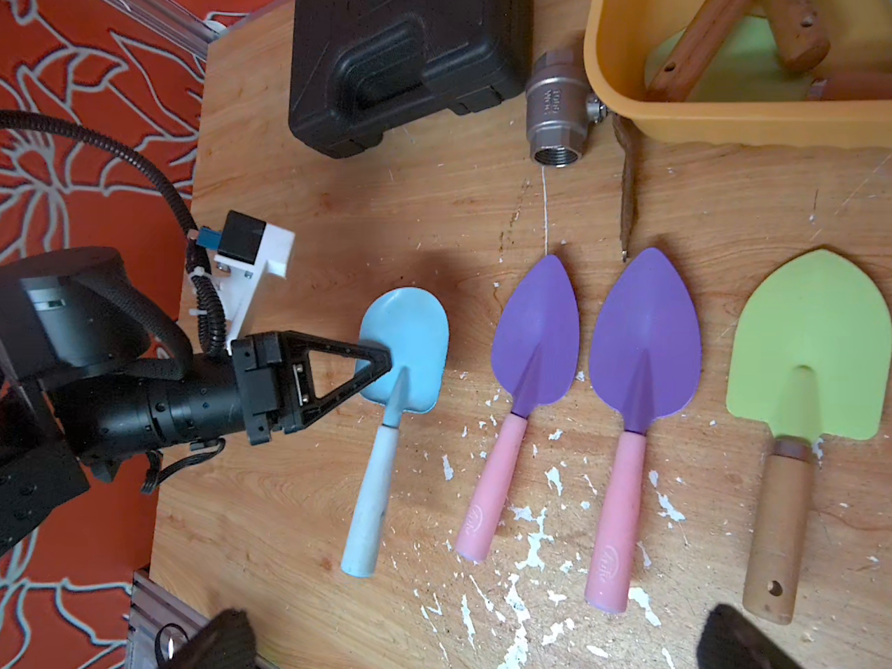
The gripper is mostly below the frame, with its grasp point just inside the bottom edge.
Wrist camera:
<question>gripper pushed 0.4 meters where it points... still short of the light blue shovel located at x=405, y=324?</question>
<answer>no</answer>
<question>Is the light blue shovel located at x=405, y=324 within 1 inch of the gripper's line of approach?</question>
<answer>no</answer>
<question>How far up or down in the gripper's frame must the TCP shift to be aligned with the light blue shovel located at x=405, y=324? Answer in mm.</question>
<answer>The gripper's vertical error to the light blue shovel located at x=405, y=324, expressed in its own frame, is 50 millimeters down.</answer>
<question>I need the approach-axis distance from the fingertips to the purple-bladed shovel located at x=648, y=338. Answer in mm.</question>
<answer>225 millimeters along the approach axis.</answer>
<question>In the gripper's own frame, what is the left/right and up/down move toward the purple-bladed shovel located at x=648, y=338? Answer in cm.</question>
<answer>Shift 11.1 centimeters to the right and 3.7 centimeters down.</answer>
